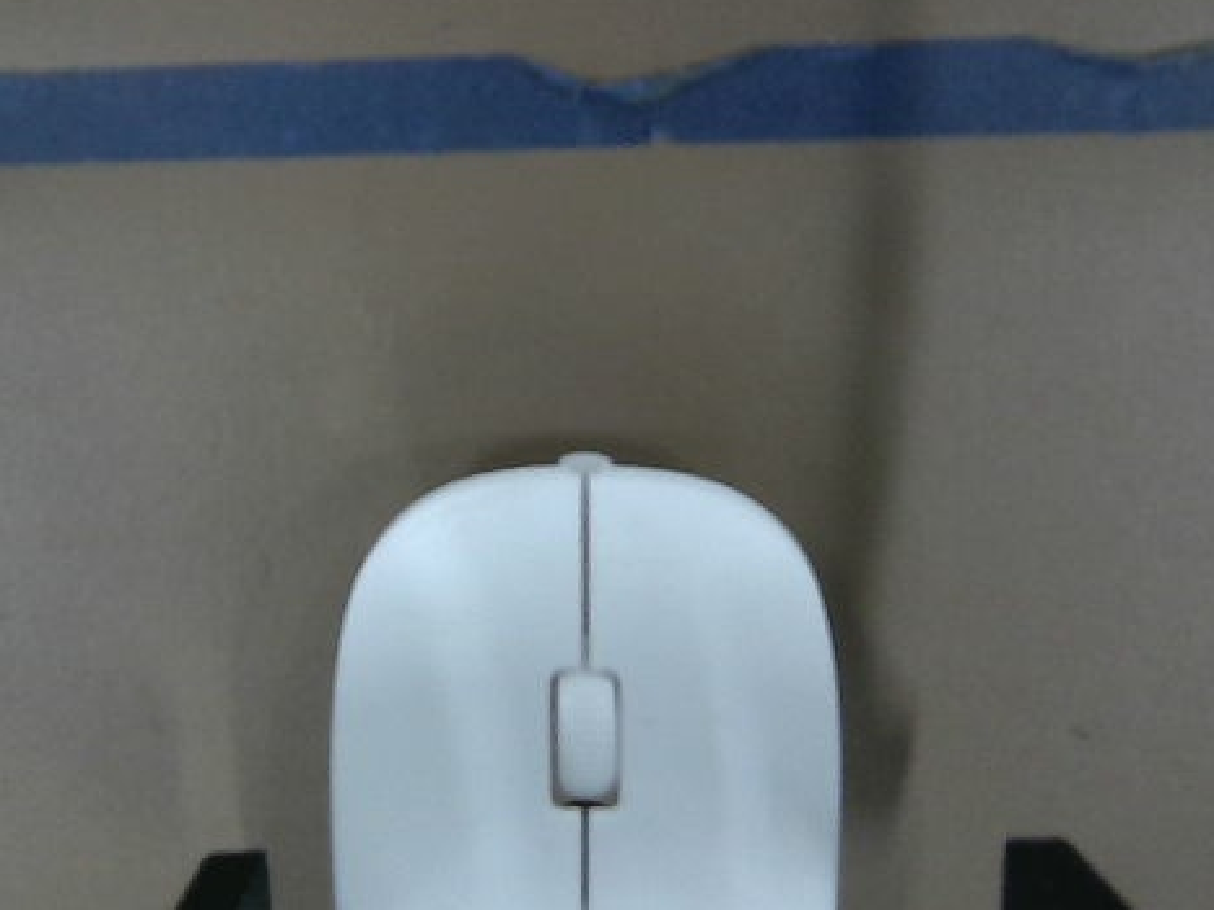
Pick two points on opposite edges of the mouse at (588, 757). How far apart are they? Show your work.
Actual size ~ 5.9 cm
Edges: (333, 757), (839, 757)
Apparent size = 839 - 333 = 506 px
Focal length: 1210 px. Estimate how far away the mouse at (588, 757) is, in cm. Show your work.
Distance = focal length * actual size / apparent size = 1210 * 5.9 / 506 = 14.1 cm
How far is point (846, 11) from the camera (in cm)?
13.1
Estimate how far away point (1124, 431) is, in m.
0.146
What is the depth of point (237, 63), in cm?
13.4
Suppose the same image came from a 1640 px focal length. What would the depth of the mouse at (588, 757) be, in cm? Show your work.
Distance = focal length * actual size / apparent size = 1640 * 5.9 / 506 = 19.1 cm
